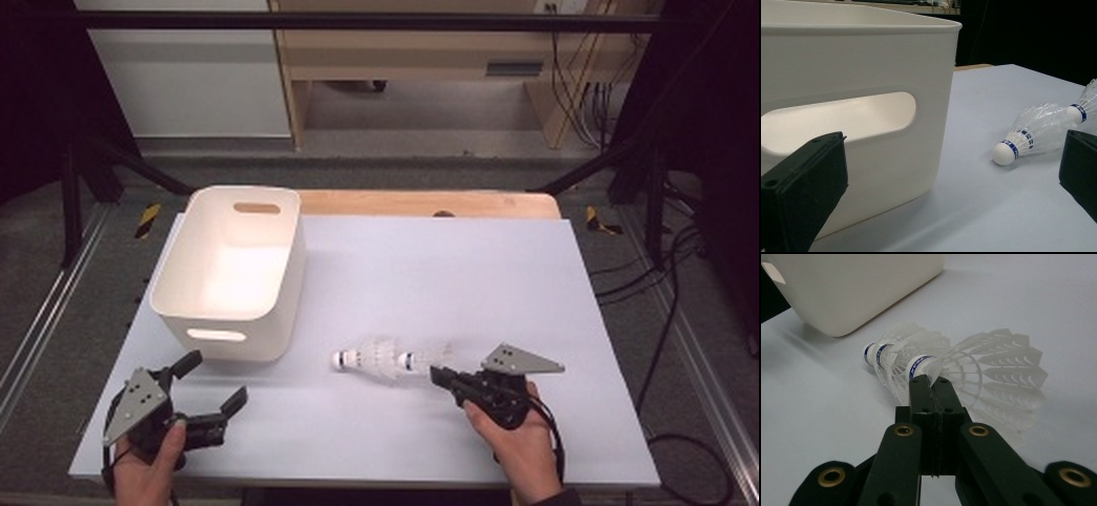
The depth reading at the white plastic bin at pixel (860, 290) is 29.3 cm.
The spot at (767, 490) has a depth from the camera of 16.6 cm.
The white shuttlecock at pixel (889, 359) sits 17.4 cm from the camera.
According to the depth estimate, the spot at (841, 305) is 28.6 cm from the camera.
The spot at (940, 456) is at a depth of 7.9 cm.
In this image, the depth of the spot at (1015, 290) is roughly 29.5 cm.
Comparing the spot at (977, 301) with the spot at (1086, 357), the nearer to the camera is the spot at (1086, 357).
